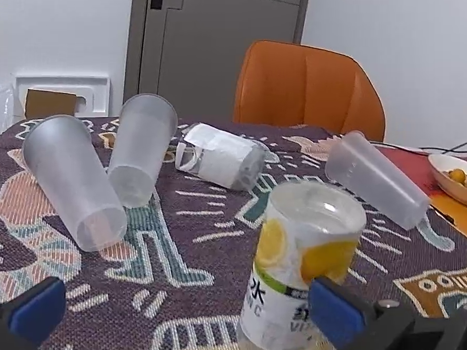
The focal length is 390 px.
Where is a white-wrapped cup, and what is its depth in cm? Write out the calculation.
Location: (226, 160)
Opposite edges: (178, 143), (261, 170)
Span in pixels = sqrt((261 - 178)^2 + (170 - 143)^2) = 87 px
Physical span ≈ 11.2 cm
Depth = focal length * physical span / span in pixels = 390 * 11.2 / 87 = 50.2 cm
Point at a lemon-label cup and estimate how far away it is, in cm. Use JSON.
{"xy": [311, 229], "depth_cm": 20.6}
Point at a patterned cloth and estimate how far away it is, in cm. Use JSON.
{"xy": [153, 305], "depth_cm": 31.3}
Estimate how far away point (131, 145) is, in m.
0.449
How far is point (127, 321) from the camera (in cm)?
29.2
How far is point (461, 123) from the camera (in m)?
0.977
